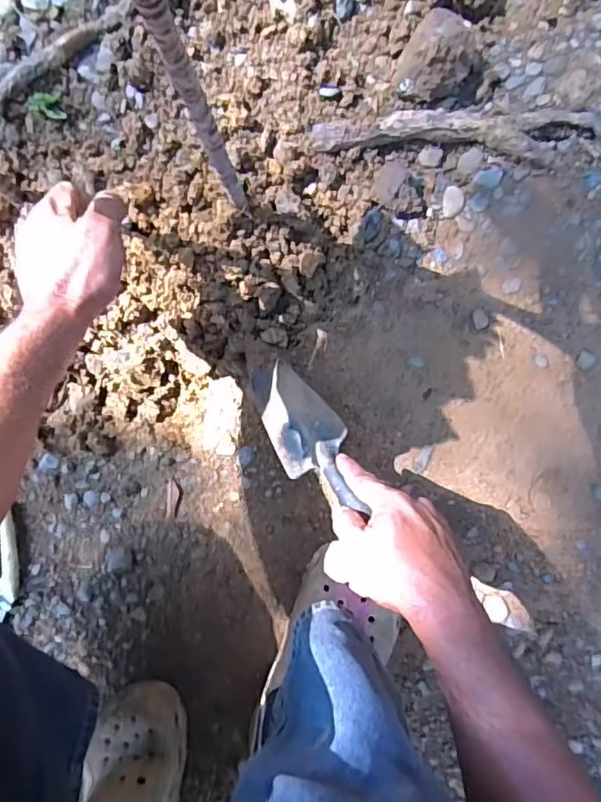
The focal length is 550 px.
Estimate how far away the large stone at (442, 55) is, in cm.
51.0
